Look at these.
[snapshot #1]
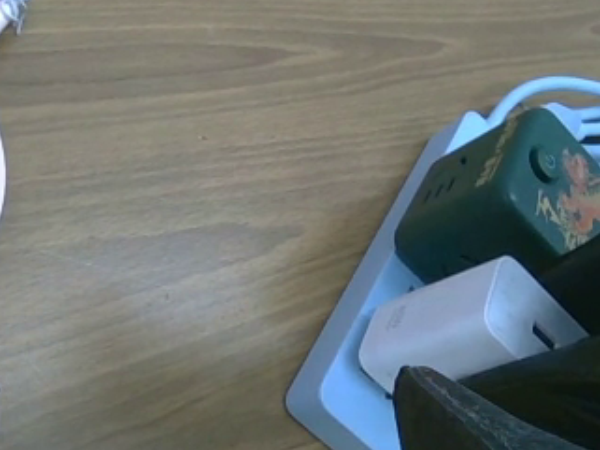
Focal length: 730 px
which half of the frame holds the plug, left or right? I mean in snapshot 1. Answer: Right.
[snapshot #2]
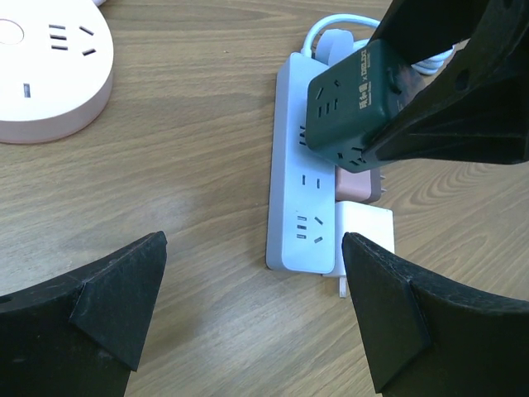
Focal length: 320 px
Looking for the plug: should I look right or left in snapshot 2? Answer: Right.
